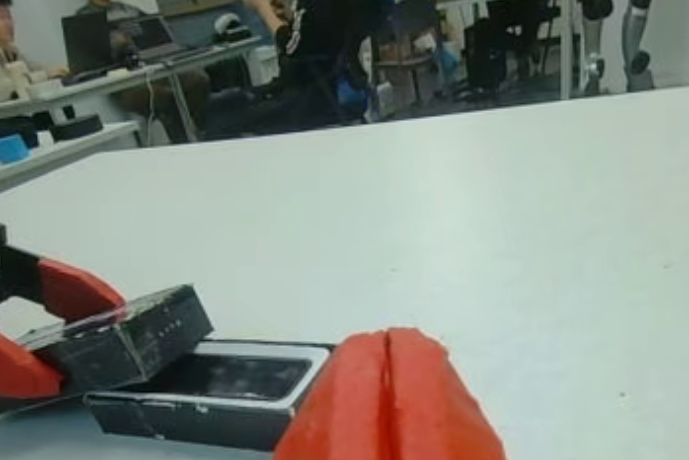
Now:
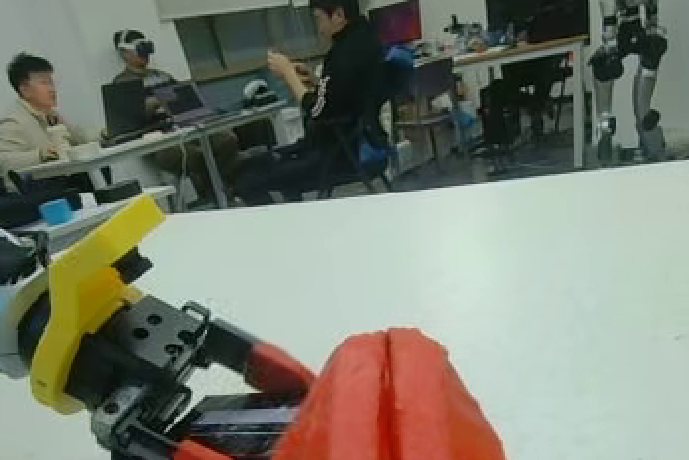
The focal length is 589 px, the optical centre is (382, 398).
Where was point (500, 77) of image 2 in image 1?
[485, 16]
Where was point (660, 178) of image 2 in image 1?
[649, 108]
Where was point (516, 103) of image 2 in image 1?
[502, 45]
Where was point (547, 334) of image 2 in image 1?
[528, 267]
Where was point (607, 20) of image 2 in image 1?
out of view
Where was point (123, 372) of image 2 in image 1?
moved
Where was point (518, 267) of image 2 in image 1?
[498, 200]
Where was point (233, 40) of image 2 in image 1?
out of view
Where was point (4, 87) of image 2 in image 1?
out of view
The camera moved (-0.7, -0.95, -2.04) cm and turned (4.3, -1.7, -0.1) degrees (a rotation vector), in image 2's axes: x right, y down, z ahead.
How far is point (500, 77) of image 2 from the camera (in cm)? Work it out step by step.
Match in image 1: (485, 16)
Lens distortion: small
Corrected for the turn = (485, 16) rotated by (-4.3, 1.7, 0.1) degrees = (499, 74)
Disparity in y = 74 - 77 = -3 px, too small to triangulate
Estimated depth ≈ 304.9 cm
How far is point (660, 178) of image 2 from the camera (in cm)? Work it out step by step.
Match in image 1: (649, 108)
Lens distortion: small
Corrected for the turn = (649, 108) rotated by (-4.3, 1.7, 0.1) degrees = (661, 158)
Disparity in y = 158 - 178 = -20 px
Pixels from centre = 158 - 398 = -240 px
Depth = (focal length × move down - pixels from centre × move ahead) / disparity = (589 × (-0.95) - (-240) × (-2.04)) / (-20) = (-559.55 - 489.6) / (-20) = -1049.15 / (-20) = 52.5 cm
